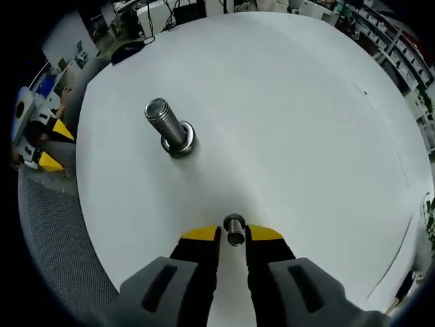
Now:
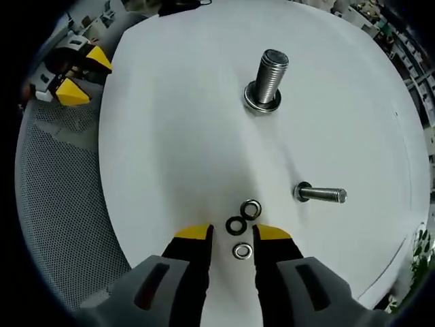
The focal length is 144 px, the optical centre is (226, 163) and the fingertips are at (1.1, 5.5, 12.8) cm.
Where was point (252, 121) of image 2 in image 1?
[176, 164]
